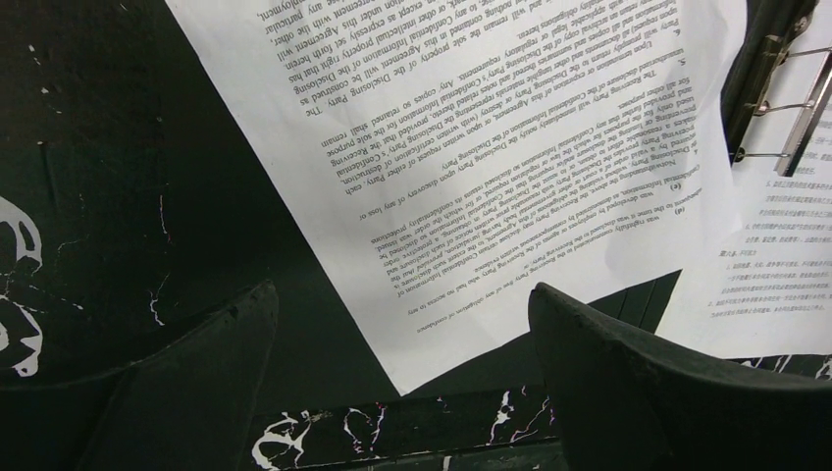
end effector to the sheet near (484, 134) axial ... 6.9 centimeters
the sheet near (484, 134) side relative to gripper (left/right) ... Right
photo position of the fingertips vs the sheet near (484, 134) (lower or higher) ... Lower
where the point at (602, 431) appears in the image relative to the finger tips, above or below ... Below
